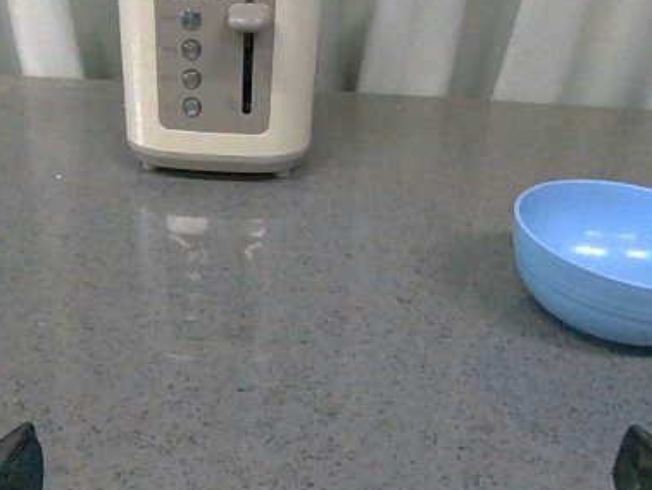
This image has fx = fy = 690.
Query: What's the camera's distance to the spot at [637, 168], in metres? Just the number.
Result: 0.671
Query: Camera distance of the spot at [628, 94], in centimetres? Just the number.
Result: 84.1
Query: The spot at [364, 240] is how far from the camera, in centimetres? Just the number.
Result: 48.7
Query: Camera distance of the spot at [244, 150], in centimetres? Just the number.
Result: 53.4
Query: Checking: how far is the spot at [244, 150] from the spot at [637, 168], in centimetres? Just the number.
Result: 37.5
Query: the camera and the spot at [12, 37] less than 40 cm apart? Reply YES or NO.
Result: NO
